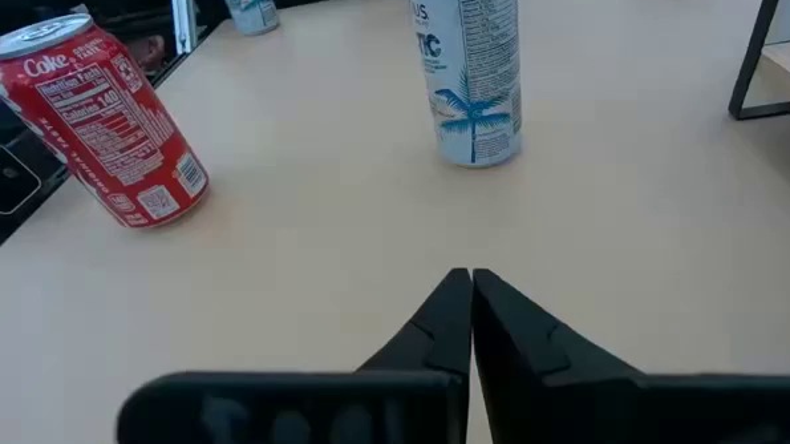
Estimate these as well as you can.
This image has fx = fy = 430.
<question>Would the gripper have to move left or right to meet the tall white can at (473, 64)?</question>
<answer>right</answer>
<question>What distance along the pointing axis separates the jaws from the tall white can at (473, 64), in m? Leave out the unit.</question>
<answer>0.152</answer>
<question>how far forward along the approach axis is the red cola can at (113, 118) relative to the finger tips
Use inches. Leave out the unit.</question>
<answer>5.8</answer>
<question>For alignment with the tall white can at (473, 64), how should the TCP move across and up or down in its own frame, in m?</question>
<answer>right by 0.013 and up by 0.049</answer>
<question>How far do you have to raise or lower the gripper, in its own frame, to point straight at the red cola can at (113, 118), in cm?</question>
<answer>up by 2.1</answer>
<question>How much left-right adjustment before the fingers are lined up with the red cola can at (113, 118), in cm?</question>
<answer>left by 18.9</answer>
